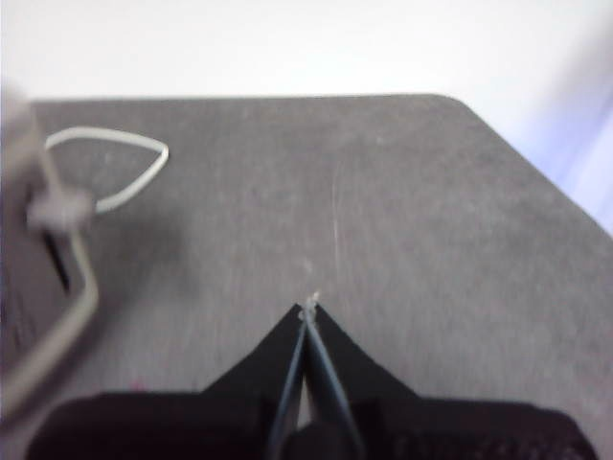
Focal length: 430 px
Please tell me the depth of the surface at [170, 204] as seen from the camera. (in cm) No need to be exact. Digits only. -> 47
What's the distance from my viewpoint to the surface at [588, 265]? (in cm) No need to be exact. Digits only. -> 43
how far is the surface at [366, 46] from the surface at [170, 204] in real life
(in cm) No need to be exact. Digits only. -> 43
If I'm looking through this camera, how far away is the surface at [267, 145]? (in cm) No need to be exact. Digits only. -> 59
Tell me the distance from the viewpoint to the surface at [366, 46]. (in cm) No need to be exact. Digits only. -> 70
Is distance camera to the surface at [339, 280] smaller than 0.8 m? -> Yes
